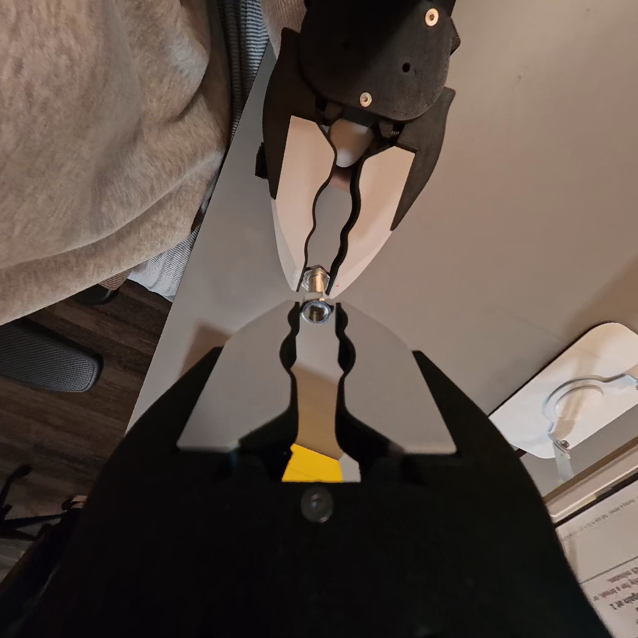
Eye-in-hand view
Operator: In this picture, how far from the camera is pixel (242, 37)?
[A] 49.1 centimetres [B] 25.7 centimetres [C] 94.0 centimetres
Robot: [B]
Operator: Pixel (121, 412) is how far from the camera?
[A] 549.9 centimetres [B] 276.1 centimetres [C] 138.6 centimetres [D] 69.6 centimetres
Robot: [C]
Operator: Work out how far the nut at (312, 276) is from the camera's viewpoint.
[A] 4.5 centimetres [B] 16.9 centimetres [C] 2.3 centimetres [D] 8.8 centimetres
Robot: [B]
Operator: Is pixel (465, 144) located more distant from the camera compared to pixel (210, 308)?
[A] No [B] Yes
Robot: [A]
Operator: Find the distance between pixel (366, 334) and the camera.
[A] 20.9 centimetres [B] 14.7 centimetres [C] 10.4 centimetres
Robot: [C]
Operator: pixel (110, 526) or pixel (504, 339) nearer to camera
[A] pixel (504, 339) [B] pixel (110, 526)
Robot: [B]
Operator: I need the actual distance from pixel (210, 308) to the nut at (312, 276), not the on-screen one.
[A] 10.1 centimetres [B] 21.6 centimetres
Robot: [B]
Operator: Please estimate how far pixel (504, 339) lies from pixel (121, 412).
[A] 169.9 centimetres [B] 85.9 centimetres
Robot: [A]
